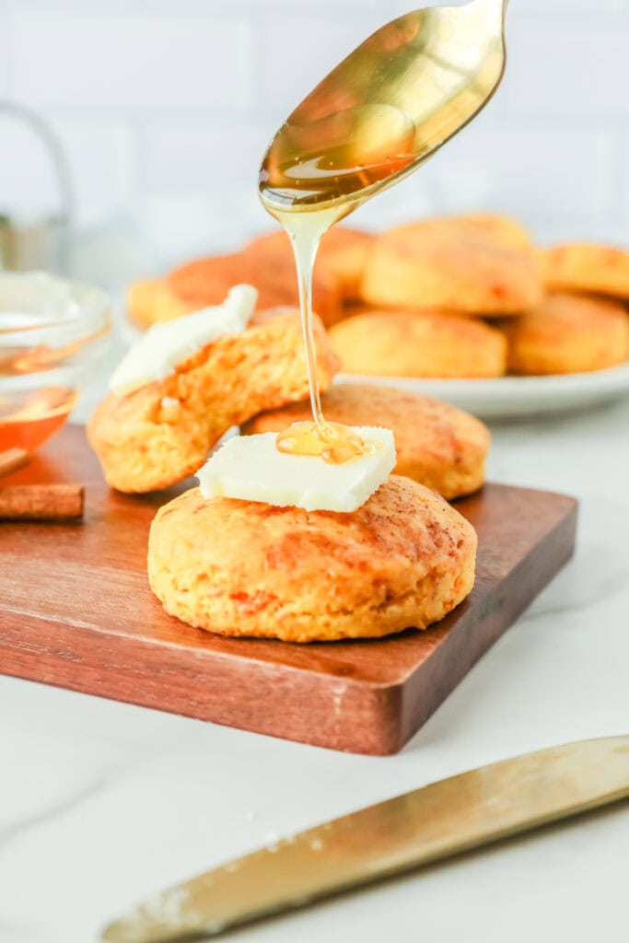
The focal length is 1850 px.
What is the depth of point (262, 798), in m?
0.356
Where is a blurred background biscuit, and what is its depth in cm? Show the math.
Location: (452, 271)
Edges: (366, 265), (541, 278)
Size in the image = sqrt((541 - 366)^2 + (278 - 265)^2) = 175 px
Physical size: about 5.7 cm
Distance = focal length * physical size / size in the image = 1850 * 5.7 / 175 = 60.3 cm
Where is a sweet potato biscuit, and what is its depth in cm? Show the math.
Location: (312, 565)
Edges: (148, 568), (473, 563)
Size in the image = sqrt((473 - 148)^2 + (568 - 563)^2) = 325 px
Physical size: about 6.8 cm
Distance = focal length * physical size / size in the image = 1850 * 6.8 / 325 = 38.7 cm
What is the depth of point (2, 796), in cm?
35.6
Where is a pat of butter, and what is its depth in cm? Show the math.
Location: (297, 473)
Edges: (196, 475), (392, 468)
Size in the image = sqrt((392 - 196)^2 + (475 - 468)^2) = 196 px
Physical size: about 4.2 cm
Distance = focal length * physical size / size in the image = 1850 * 4.2 / 196 = 39.6 cm
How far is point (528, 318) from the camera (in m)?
0.618
